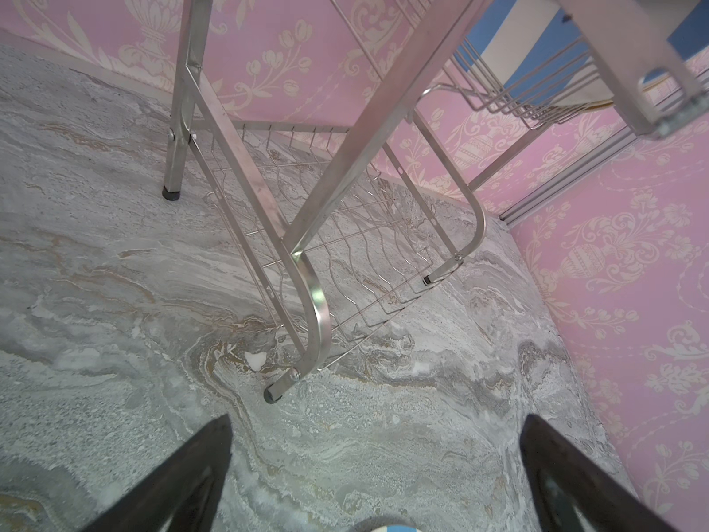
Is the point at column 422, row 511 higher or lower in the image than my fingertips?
Lower
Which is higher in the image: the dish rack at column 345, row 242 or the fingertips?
The dish rack at column 345, row 242
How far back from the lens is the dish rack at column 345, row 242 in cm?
45.1 centimetres
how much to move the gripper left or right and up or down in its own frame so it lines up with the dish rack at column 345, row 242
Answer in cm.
Left: 4.1 centimetres, then down: 9.1 centimetres
